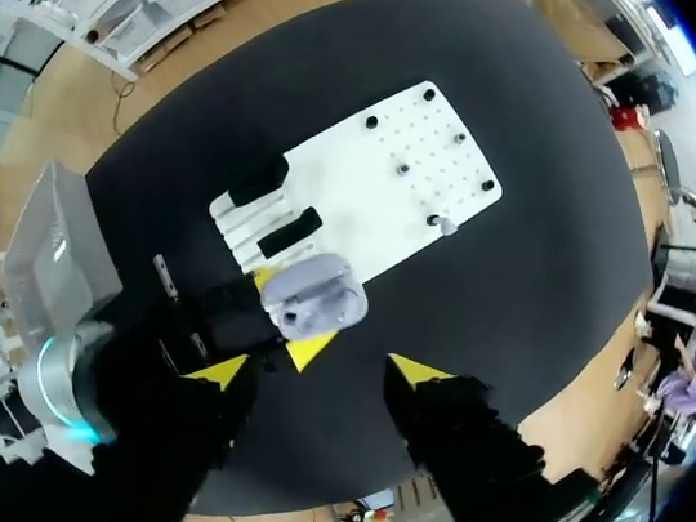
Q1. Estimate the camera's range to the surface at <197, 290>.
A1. 0.281 m

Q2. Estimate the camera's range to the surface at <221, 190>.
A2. 0.272 m

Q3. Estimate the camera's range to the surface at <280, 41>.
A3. 0.255 m

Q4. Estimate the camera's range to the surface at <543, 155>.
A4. 0.271 m

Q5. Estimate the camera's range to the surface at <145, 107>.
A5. 0.958 m

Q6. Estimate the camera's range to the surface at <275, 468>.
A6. 0.304 m

